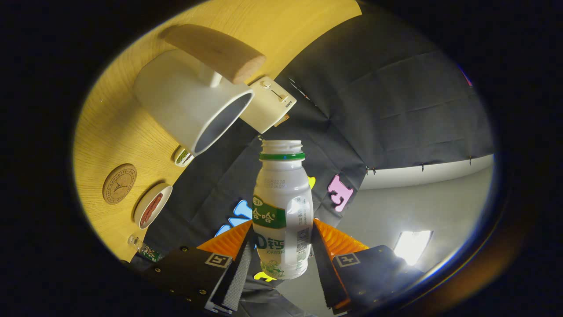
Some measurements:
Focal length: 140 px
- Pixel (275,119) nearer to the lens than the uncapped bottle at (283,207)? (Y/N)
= N
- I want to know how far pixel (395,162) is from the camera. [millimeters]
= 1300
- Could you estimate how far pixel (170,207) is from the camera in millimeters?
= 572
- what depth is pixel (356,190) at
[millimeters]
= 1548
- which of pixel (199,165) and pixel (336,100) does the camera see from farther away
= pixel (336,100)
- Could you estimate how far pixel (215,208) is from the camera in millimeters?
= 724
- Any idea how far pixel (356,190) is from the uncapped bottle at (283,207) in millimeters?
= 1709
